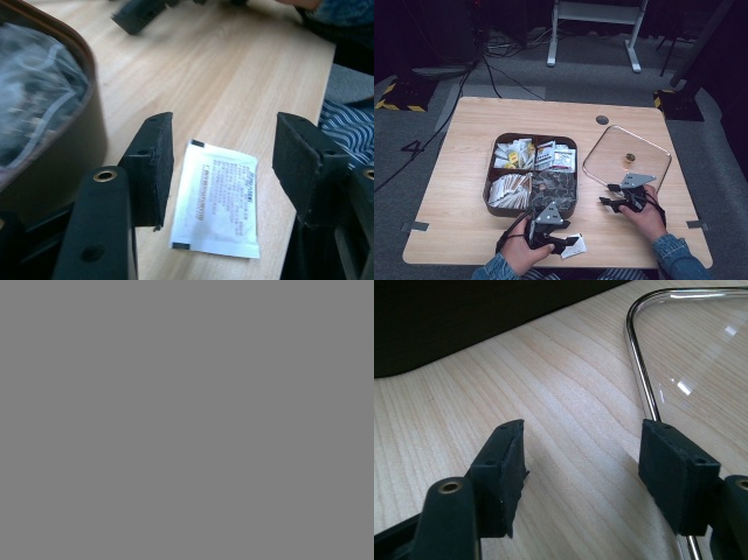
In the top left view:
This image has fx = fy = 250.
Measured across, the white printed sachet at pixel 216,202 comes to 0.050 m.
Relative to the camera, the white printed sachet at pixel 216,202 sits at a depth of 0.157 m.
